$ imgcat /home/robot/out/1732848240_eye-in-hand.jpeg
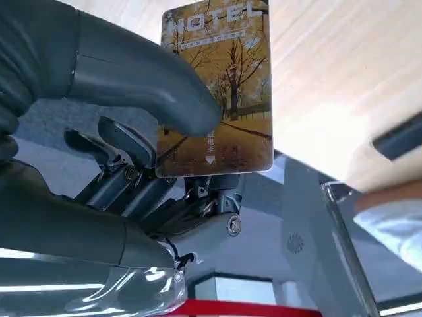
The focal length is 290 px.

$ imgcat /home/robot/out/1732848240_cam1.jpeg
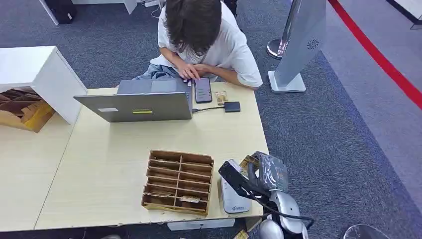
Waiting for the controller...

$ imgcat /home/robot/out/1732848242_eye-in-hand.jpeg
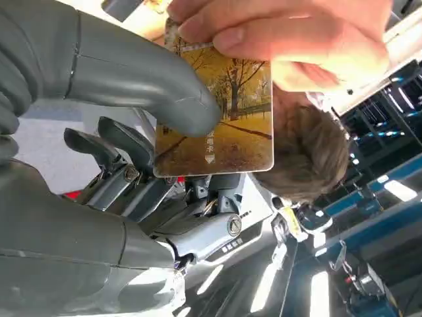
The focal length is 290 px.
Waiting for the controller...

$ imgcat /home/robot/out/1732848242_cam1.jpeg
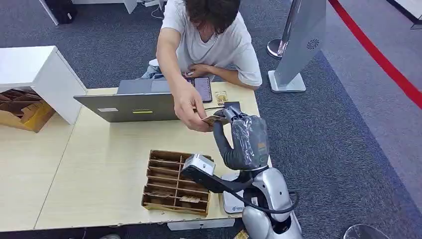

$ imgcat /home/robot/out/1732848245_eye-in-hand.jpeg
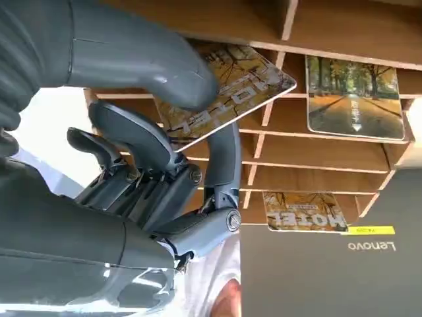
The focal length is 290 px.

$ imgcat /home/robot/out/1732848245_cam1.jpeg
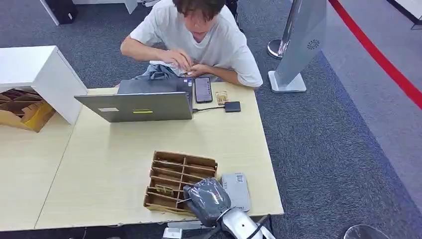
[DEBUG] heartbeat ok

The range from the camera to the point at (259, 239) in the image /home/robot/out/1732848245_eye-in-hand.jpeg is 41 cm.
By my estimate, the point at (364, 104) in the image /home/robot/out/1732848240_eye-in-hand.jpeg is 24 cm from the camera.
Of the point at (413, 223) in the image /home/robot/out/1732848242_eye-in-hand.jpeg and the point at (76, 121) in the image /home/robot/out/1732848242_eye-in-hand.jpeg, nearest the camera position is the point at (76, 121) in the image /home/robot/out/1732848242_eye-in-hand.jpeg.
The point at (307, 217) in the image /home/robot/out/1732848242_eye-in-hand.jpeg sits 206 cm from the camera.
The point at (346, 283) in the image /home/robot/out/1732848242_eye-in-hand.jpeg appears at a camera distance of 202 cm.
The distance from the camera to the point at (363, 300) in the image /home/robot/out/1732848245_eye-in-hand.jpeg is 34 cm.
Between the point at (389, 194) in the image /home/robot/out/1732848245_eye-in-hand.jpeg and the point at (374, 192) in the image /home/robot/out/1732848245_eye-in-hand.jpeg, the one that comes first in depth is the point at (374, 192) in the image /home/robot/out/1732848245_eye-in-hand.jpeg.
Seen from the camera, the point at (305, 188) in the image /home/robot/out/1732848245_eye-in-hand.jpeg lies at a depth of 22 cm.
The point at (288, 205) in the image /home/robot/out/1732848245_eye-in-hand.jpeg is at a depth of 21 cm.
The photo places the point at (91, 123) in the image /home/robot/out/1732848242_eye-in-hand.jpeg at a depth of 150 cm.
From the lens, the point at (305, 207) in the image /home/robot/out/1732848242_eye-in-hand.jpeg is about 203 cm away.
